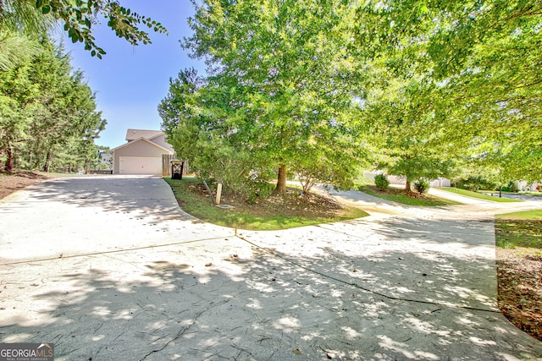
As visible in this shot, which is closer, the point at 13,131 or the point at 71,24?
the point at 71,24

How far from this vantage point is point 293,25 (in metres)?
9.81

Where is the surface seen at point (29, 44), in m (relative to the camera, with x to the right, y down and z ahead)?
(-3.99, -2.25, 3.94)

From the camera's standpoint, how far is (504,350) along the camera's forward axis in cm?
222

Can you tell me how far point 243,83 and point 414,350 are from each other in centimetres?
1066

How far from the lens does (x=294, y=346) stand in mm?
2180

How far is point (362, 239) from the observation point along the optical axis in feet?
21.7

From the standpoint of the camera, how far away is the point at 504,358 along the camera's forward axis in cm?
211

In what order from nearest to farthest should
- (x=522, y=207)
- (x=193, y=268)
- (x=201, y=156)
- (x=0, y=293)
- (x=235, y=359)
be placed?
1. (x=235, y=359)
2. (x=0, y=293)
3. (x=193, y=268)
4. (x=201, y=156)
5. (x=522, y=207)

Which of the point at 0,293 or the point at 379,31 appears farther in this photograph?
the point at 379,31

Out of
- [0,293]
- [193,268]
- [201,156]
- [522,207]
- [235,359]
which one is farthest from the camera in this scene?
[522,207]

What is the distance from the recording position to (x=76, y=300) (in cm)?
267

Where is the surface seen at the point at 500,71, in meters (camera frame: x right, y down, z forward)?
(3.78, -1.80, 3.95)

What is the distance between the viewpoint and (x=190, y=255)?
14.5 ft

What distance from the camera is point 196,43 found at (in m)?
14.8

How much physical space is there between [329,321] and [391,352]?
64cm

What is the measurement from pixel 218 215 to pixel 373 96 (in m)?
7.59

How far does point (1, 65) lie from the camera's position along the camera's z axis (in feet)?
12.5

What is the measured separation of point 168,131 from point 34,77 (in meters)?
6.40

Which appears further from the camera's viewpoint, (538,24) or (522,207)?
(522,207)

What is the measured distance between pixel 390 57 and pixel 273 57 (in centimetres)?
551

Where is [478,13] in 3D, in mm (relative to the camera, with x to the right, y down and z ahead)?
(2884, -2324, 3330)

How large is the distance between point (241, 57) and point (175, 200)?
6263 mm
